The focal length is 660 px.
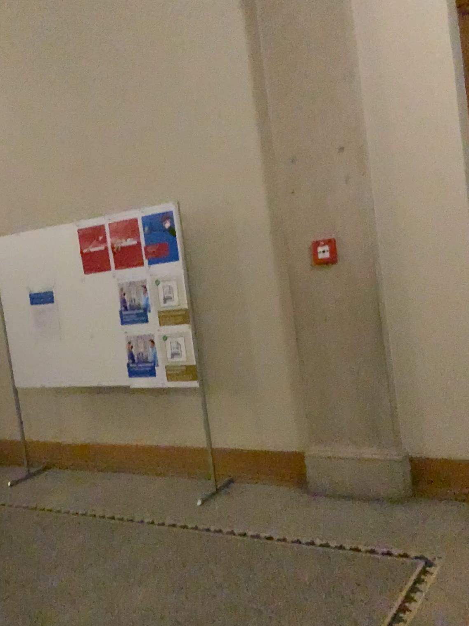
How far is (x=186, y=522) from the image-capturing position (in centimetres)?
389

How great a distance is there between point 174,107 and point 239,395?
1999 millimetres

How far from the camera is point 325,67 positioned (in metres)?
3.73

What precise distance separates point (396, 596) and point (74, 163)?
143 inches

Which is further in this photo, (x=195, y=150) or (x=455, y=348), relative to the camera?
(x=195, y=150)

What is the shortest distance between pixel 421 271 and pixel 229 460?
72.8 inches

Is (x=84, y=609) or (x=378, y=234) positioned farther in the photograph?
(x=378, y=234)

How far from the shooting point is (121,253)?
14.7 feet

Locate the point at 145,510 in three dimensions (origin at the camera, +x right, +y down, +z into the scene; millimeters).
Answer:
(-564, 1257, 4168)

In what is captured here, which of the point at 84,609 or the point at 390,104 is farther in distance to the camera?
the point at 390,104

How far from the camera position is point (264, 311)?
427cm

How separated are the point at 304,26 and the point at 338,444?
244 centimetres

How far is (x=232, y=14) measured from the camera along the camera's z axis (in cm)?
410

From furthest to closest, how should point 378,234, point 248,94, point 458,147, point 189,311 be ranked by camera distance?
1. point 189,311
2. point 248,94
3. point 378,234
4. point 458,147

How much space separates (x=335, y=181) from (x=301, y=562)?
2.07 meters

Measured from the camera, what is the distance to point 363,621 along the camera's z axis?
263 cm

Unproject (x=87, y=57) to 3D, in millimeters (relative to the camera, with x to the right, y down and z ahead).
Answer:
(-1071, -1856, 4747)

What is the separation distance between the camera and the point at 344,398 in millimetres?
3938

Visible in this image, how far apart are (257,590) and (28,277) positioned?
116 inches

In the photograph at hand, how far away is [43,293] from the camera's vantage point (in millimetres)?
4852

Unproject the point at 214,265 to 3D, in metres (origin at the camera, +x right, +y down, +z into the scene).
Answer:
(-0.14, -0.32, 4.43)

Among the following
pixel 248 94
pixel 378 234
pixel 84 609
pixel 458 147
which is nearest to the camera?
pixel 84 609

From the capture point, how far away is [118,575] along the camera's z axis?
3.29 meters
